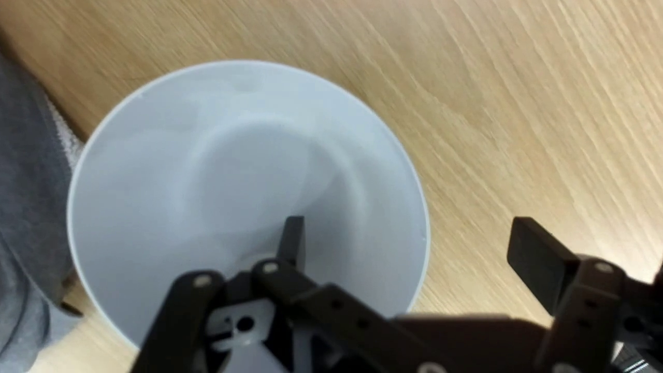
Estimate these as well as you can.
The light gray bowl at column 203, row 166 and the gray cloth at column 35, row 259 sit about 97mm from each other.
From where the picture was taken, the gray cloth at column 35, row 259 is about 198mm away.
